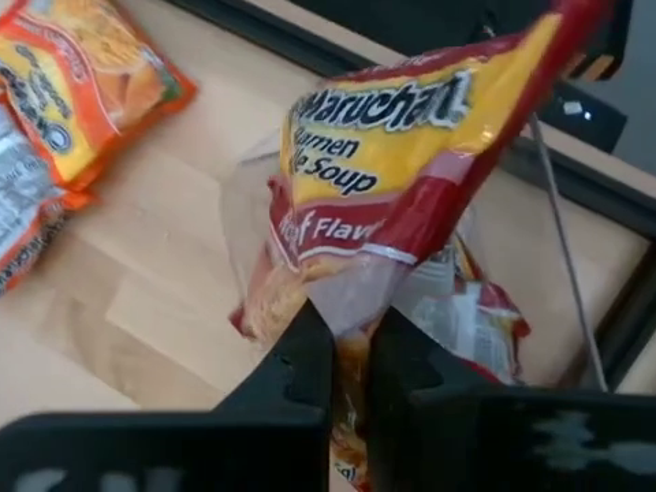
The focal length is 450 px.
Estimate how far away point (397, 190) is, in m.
0.088
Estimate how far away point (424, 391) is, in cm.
6.1
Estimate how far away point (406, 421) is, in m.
0.060
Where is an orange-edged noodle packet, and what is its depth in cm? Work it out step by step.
Location: (86, 75)
Edge pixels: (21, 118), (133, 26)
Size in pixels = sqrt((133 - 21)^2 + (118 - 26)^2) = 145 px
True size ≈ 10.7 cm
Depth = focal length * true size / size in pixels = 450 * 10.7 / 145 = 33.2 cm
